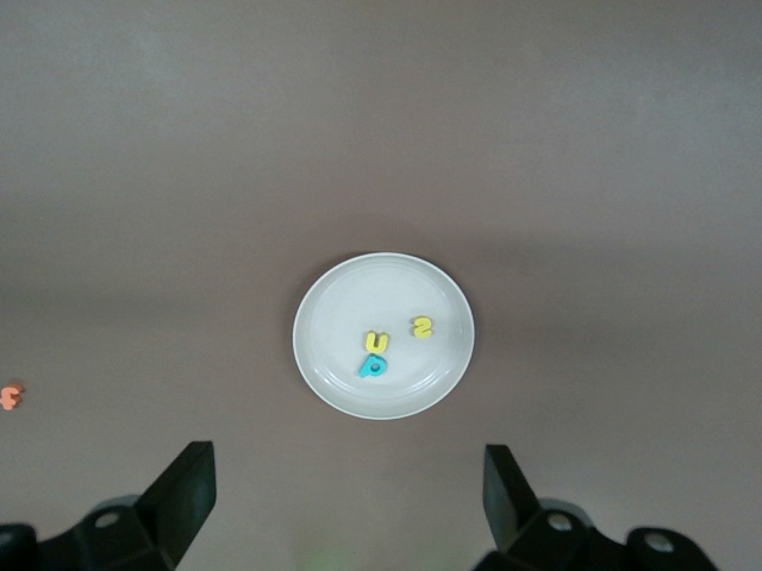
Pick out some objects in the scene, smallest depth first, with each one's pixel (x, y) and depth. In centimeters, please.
- yellow letter: [423, 326], 51.4 cm
- white plate: [426, 317], 51.7 cm
- yellow letter: [378, 344], 52.3 cm

